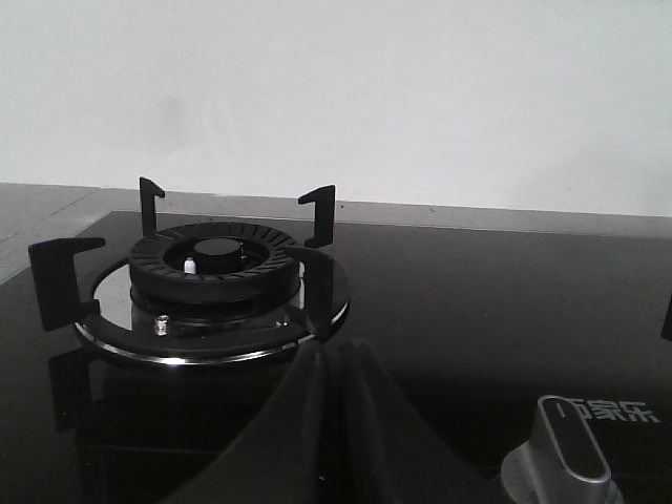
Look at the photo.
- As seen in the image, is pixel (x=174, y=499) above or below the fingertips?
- below
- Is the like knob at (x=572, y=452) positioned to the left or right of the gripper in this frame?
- right
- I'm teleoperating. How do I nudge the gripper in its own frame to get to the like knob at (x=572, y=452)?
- right by 0.079 m, down by 0.057 m, forward by 0.037 m
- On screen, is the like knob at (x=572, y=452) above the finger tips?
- no
